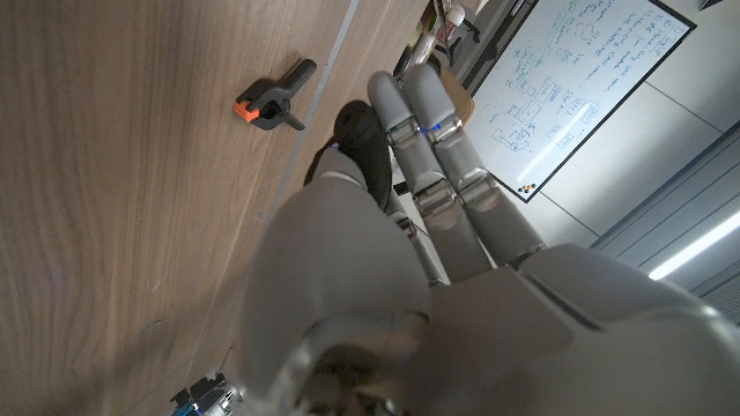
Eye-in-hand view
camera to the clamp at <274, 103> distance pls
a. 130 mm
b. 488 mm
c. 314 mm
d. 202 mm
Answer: c
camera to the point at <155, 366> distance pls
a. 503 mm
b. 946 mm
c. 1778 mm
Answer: a
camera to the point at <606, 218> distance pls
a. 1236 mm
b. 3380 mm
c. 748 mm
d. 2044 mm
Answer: d
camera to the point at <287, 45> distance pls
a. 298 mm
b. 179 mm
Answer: a
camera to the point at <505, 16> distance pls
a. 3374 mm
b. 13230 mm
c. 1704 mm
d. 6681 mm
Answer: c
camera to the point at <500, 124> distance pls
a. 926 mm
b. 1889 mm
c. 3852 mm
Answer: b
